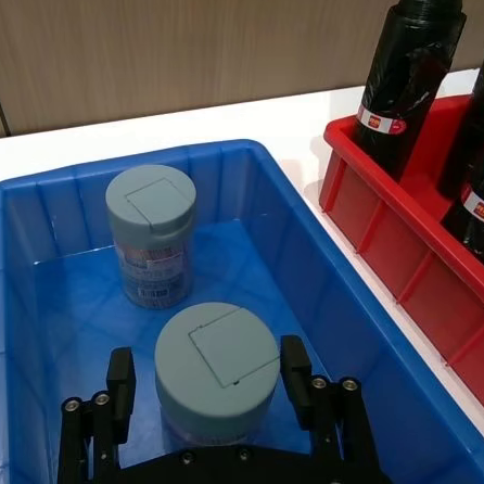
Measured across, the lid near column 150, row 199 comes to 44mm.
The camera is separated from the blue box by 259mm.
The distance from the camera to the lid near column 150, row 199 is 217mm.
